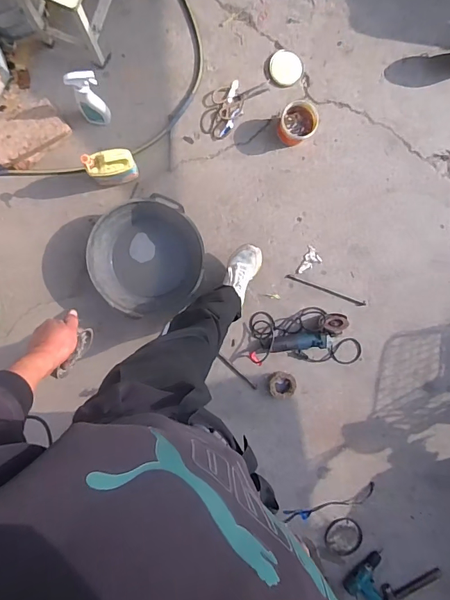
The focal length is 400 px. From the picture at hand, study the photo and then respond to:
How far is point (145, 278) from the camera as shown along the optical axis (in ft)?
4.630

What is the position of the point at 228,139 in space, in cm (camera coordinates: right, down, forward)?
(1.1, -56.9, 143.1)

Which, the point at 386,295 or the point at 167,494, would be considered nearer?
the point at 167,494

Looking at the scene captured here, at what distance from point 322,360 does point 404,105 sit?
3.242 feet

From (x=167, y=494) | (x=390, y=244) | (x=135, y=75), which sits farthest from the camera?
(x=390, y=244)

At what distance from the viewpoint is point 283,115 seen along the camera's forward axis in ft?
4.457

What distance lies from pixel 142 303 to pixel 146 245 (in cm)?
20.3

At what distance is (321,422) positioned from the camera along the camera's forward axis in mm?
1551

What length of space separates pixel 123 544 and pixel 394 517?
5.638 feet

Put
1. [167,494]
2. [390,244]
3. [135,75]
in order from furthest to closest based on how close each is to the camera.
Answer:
1. [390,244]
2. [135,75]
3. [167,494]

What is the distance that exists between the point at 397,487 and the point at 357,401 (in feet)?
1.312

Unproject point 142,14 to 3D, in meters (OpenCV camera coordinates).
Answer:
(-0.280, -0.972, 1.376)

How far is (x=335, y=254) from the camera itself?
1511 millimetres

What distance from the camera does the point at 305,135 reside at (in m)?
1.379

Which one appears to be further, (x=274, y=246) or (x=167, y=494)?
(x=274, y=246)

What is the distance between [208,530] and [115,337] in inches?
47.96

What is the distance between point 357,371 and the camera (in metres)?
1.549

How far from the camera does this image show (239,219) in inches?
57.42

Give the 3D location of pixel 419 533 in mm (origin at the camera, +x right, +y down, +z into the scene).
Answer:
(777, 935, 1618)

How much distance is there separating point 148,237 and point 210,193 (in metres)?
0.275

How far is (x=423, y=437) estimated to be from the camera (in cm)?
162.3

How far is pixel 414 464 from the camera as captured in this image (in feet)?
5.327

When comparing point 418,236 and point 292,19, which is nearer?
point 292,19
